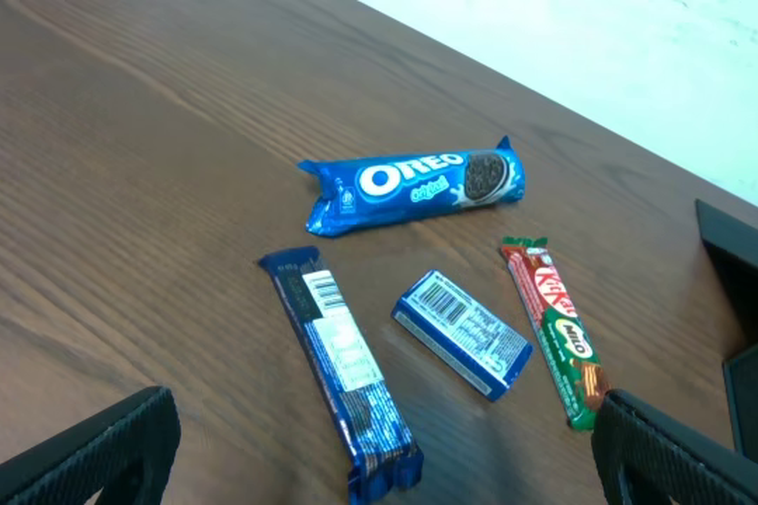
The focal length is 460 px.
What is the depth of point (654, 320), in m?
0.346
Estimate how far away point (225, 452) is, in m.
0.201
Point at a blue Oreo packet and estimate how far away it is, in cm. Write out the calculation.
Pixel: (386, 190)
Edges: (410, 155), (417, 217)
Apparent size = √((417 - 410)² + (217 - 155)²) = 62 px
Physical size ≈ 4.4 cm
Depth = focal length · physical size / apparent size = 460 · 4.4 / 62 = 32.6 cm
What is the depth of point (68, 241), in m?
0.246
